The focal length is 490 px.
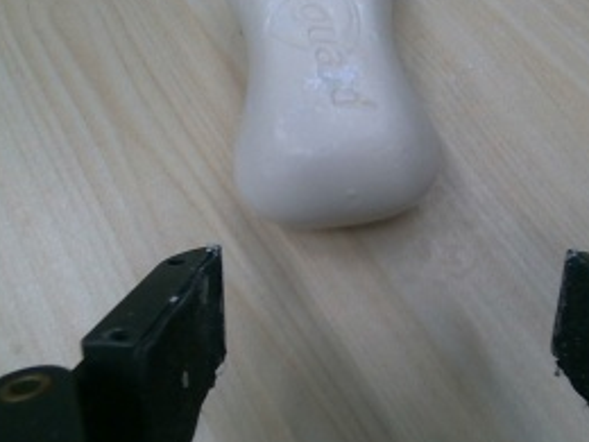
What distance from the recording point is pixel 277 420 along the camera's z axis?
120 mm

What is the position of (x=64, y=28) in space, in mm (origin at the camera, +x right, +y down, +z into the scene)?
(-73, -61, 166)

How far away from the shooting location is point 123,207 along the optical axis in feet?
0.470

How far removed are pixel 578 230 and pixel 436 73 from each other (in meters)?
0.063

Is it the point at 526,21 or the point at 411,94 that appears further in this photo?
the point at 526,21

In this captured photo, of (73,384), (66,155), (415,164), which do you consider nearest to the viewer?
(73,384)

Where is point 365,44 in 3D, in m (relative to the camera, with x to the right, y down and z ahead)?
(0.017, -0.042, 0.119)

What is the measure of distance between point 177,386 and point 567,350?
68 mm

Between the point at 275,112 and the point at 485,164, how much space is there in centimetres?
6.4

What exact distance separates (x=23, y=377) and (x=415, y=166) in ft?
0.284

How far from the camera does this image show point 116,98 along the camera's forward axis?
0.511ft

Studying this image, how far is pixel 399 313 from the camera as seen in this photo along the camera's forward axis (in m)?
0.126

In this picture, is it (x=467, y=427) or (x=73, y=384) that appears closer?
(x=73, y=384)

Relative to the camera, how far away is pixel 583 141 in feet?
0.455

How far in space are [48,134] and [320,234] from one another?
0.086 metres

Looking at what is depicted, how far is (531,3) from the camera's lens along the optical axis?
15.6 cm

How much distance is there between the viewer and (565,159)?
5.39 inches

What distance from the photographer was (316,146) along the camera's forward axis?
113 mm

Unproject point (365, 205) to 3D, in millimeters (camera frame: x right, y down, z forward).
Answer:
(17, -4, 116)

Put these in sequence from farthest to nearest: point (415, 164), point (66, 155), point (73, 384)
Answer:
point (66, 155) → point (415, 164) → point (73, 384)

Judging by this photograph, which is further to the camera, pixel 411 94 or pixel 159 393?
pixel 411 94

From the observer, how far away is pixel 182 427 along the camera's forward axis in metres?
0.075
